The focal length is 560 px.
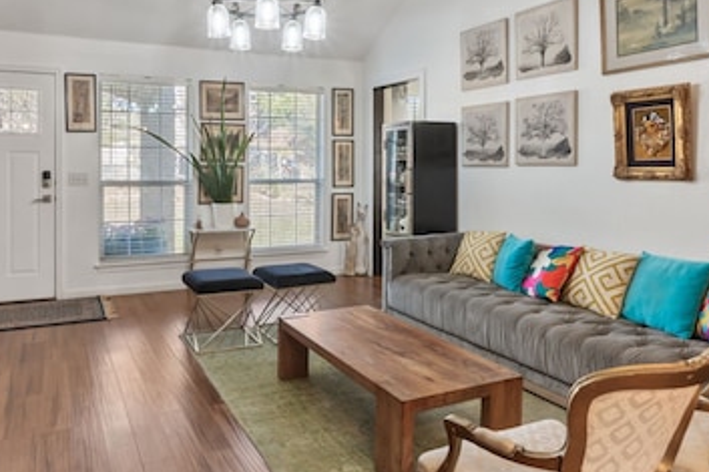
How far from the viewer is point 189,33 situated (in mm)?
5135

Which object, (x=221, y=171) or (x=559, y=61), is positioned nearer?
(x=559, y=61)

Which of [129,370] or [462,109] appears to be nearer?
[129,370]

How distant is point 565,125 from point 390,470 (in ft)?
8.77

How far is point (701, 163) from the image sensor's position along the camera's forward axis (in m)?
3.28

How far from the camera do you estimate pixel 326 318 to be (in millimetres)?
3370

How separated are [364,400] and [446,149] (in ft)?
8.05

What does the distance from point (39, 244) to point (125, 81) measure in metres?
1.75

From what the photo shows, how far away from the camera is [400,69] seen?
5587mm

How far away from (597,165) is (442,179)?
4.35 ft

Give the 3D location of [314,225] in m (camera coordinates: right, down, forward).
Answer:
(-0.49, -0.14, 6.42)

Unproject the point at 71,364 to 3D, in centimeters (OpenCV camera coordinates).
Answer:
(-183, 81, 348)

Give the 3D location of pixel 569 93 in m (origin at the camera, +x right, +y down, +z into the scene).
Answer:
(1.45, -1.00, 3.92)

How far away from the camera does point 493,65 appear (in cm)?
447

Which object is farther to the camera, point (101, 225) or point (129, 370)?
point (101, 225)

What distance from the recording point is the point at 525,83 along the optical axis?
4.24 metres

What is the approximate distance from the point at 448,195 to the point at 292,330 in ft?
7.37

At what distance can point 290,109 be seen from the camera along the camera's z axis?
6.06 metres

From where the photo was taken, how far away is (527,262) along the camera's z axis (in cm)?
394

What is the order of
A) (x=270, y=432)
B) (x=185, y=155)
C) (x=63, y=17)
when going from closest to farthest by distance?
(x=270, y=432), (x=63, y=17), (x=185, y=155)

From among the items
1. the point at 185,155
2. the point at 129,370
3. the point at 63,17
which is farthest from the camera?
the point at 185,155

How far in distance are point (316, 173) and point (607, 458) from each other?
5141mm

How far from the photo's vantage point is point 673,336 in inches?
118
